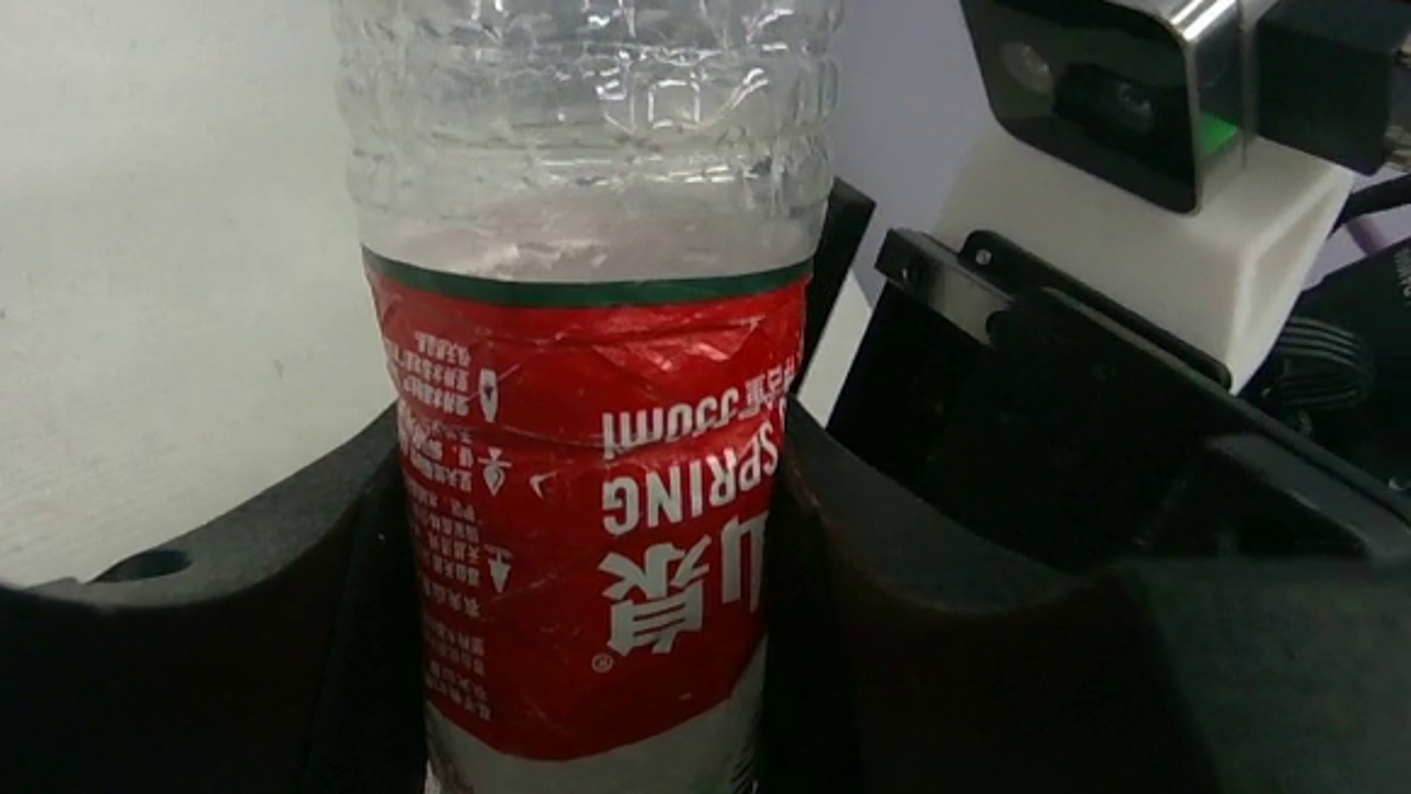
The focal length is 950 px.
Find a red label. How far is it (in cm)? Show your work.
Position in the image: (593, 428)
Edge pixels: (410, 508), (762, 516)
Apparent size = sqrt((762 - 410)**2 + (516 - 508)**2) = 352 px
Physical size ~ 3.4 cm
Depth = focal length * physical size / apparent size = 950 * 3.4 / 352 = 9.2 cm
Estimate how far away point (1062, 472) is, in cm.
14.2
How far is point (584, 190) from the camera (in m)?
0.091
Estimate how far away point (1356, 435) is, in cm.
17.3
